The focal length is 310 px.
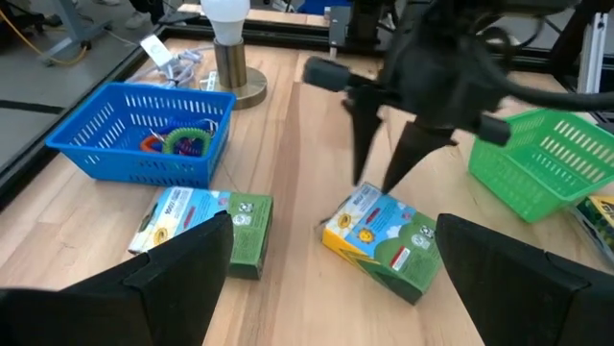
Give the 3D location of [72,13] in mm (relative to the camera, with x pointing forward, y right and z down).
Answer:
(2152, -1661, -1133)

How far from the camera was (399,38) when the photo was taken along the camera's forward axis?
0.797ft

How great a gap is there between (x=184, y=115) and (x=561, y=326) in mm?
382

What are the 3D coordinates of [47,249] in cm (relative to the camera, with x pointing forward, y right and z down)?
(27.0, -23.1, 6.5)

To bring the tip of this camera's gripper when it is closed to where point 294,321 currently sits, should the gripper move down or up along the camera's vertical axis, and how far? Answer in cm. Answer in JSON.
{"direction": "down", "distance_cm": 9.4}

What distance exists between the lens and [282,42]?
0.572 metres

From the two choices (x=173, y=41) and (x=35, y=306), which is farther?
(x=173, y=41)

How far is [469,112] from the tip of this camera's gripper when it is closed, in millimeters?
143

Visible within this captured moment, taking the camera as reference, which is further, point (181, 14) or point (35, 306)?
point (181, 14)

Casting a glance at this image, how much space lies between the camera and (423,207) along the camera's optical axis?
0.331 m

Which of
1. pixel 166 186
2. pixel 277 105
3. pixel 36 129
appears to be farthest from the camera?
pixel 36 129

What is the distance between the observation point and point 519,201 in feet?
1.037

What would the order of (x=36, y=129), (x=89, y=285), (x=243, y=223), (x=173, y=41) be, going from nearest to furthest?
(x=89, y=285) < (x=243, y=223) < (x=173, y=41) < (x=36, y=129)

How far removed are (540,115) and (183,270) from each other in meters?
0.454

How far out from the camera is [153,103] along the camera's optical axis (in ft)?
1.201

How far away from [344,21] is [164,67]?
0.365 metres

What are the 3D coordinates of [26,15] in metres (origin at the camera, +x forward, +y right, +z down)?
(2.188, -2.010, -1.134)

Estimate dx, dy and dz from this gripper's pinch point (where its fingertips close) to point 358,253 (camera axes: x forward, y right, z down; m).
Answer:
(0.152, 0.031, 0.046)

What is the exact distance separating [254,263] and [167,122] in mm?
230

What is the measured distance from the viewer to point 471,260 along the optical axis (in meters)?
0.087

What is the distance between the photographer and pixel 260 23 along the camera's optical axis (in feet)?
1.974

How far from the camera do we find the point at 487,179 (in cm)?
34.7

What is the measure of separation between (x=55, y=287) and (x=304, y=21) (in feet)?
1.988

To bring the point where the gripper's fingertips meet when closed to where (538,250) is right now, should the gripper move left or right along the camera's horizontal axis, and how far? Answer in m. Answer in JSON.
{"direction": "right", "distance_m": 0.046}

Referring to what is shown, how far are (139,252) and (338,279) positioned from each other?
16.4 centimetres

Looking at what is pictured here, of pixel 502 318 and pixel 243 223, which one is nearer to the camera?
pixel 502 318

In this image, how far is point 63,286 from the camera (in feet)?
0.815
